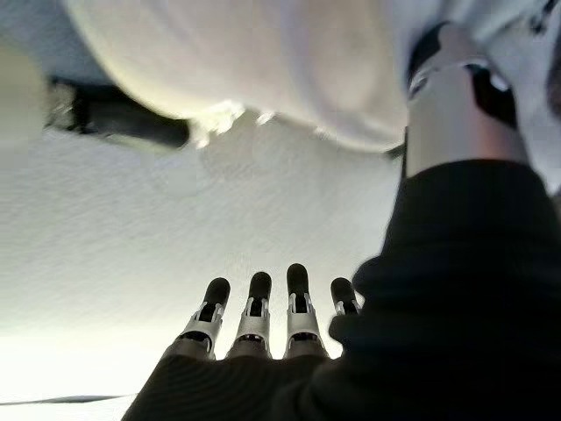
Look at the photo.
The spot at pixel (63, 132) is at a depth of 35.0 centimetres.
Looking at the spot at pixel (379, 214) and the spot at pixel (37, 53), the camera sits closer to the spot at pixel (37, 53).
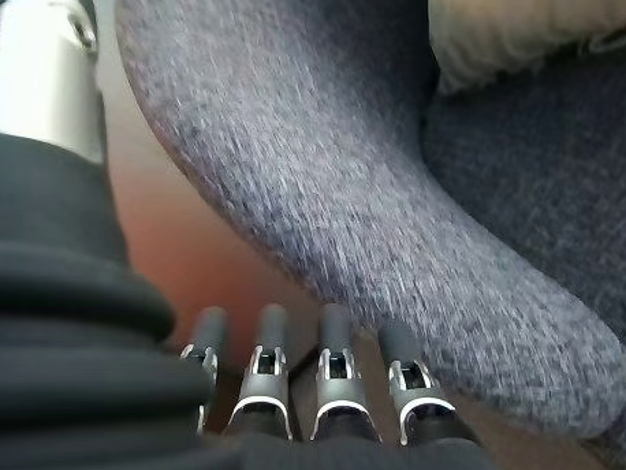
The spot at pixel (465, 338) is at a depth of 24.3 centimetres.
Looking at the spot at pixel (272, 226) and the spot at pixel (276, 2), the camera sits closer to the spot at pixel (272, 226).
